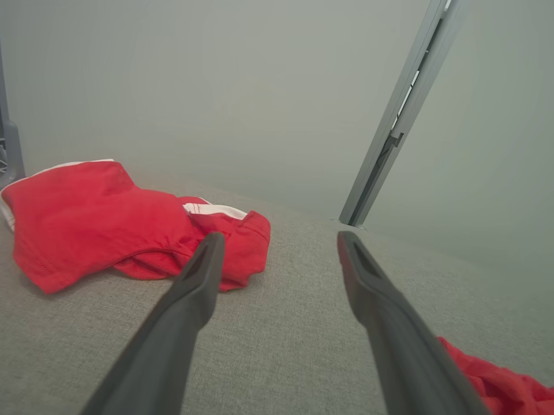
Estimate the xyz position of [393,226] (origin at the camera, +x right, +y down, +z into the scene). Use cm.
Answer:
(32.5, 5.4, 77.9)

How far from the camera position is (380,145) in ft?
2.255

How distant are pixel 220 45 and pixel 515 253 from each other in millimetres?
929

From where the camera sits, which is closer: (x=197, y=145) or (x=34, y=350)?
(x=34, y=350)

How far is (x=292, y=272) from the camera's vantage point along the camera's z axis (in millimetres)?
307

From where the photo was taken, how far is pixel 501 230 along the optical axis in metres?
0.726

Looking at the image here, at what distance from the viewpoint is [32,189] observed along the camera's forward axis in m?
0.265

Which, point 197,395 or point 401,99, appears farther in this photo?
point 401,99

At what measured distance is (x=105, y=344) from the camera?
7.59 inches

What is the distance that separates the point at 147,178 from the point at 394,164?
56.4 centimetres

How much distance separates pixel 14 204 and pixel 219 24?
0.557 metres

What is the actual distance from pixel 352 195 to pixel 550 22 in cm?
53.6

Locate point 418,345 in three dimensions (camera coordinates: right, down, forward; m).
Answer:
(0.031, 0.031, 0.060)

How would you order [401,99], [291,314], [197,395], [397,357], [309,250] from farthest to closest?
[401,99], [309,250], [291,314], [197,395], [397,357]

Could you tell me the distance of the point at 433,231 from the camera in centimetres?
76.2

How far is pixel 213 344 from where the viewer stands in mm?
210

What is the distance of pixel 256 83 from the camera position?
2.179 feet
